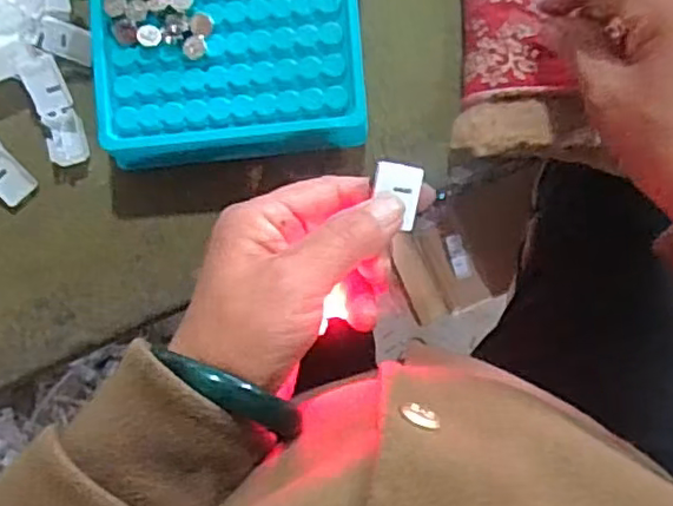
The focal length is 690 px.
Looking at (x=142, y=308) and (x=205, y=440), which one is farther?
(x=142, y=308)

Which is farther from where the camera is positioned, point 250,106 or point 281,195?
point 250,106

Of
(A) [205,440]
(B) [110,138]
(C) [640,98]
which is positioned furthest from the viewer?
(B) [110,138]

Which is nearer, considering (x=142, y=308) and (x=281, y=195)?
(x=281, y=195)

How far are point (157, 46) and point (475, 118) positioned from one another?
0.16 metres

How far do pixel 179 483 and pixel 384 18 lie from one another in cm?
25.8

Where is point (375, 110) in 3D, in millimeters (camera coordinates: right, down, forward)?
(21, -75, 372)

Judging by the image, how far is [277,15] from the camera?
347 millimetres

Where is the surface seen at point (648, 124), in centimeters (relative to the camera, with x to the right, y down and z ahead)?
(12.4, -5.0, 27.8)

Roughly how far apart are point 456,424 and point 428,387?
23 mm

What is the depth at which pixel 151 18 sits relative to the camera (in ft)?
1.12

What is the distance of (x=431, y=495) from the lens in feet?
0.72

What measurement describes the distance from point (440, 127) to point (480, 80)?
31 millimetres

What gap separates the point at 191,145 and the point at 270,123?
0.04 m

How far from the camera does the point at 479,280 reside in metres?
0.87

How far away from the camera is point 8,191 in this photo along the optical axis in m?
0.37

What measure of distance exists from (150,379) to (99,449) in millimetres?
31

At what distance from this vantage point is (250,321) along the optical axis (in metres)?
0.25

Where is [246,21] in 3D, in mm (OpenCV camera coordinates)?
(-44, -111, 346)

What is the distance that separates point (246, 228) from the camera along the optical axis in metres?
0.28

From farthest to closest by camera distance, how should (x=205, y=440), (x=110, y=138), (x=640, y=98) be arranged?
(x=110, y=138) > (x=640, y=98) > (x=205, y=440)

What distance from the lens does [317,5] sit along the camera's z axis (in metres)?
0.35

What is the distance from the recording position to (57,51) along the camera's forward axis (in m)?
0.37
